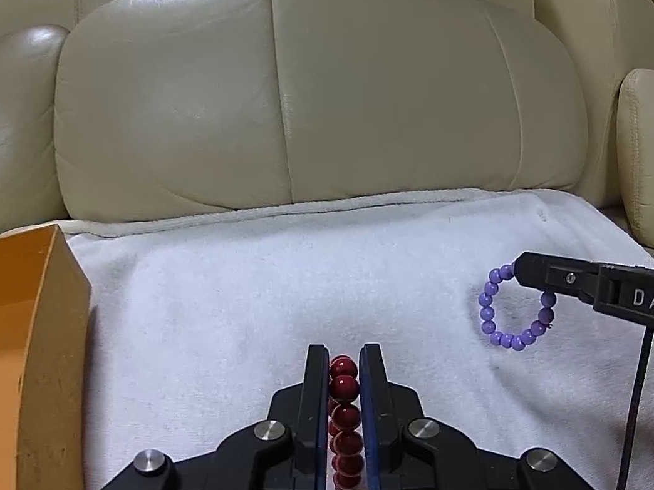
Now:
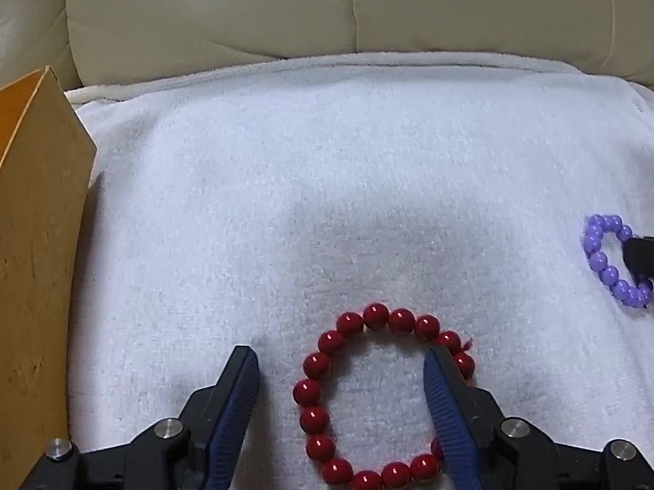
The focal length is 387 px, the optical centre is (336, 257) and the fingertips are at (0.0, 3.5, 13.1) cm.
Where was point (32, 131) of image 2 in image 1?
[50, 277]
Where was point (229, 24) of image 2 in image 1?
[189, 180]
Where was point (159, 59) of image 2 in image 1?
[133, 204]
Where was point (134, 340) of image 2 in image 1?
[132, 435]
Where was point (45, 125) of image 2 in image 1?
[58, 272]
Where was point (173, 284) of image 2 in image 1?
[157, 397]
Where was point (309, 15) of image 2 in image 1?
[253, 174]
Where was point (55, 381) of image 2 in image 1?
[75, 460]
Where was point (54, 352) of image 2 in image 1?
[74, 440]
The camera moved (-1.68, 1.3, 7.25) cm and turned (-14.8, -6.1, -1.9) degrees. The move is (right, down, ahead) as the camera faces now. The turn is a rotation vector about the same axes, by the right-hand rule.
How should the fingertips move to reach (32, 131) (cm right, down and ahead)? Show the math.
Same point in image 1: (50, 277)
Lens distortion: too large to triangulate
Estimated depth ≈ 11.7 cm
Right of the camera ≈ -12.7 cm
Down from the camera ≈ -5.3 cm
From the fingertips = (right, down, depth) − fingertips = (-12.7, -5.3, 11.7) − (0.0, 3.5, 13.1) = (-12.7, -8.8, -1.4) cm
Is that point where the fingertips would close? no
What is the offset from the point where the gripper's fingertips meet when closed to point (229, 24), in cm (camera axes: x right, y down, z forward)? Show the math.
Same point in image 1: (189, 180)
Lens distortion: too large to triangulate
Estimated depth ≈ 23.6 cm
Right of the camera ≈ -7.8 cm
Down from the camera ≈ -17.0 cm
From the fingertips = (right, down, depth) − fingertips = (-7.8, -17.0, 23.6) − (0.0, 3.5, 13.1) = (-7.8, -20.5, 10.5) cm
Is that point where the fingertips would close? no
